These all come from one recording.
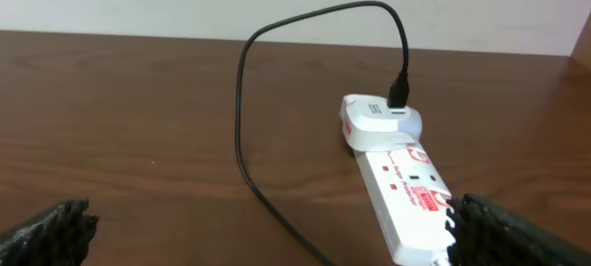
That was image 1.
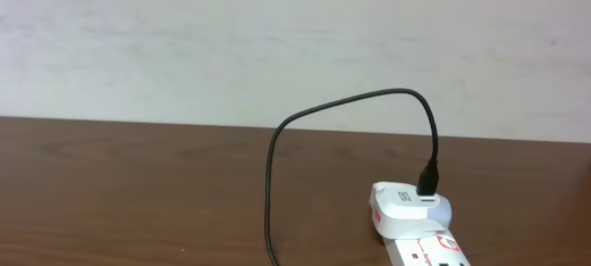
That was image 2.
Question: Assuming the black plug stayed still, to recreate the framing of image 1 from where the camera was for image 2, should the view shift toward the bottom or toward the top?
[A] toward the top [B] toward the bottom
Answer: [B] toward the bottom

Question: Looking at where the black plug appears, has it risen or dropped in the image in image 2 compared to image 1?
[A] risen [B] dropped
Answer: [B] dropped

